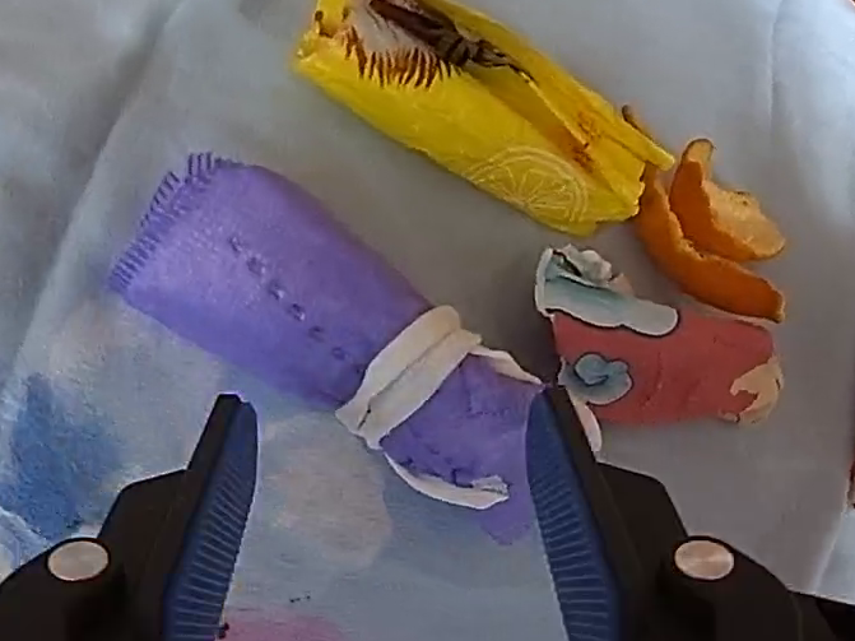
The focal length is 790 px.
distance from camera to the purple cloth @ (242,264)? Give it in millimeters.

129 millimeters.

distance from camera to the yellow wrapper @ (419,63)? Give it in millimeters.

168 millimeters.

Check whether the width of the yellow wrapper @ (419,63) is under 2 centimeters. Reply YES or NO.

NO.

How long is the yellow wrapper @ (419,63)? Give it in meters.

0.088 meters.

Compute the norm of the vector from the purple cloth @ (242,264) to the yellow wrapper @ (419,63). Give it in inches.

2.5 inches.

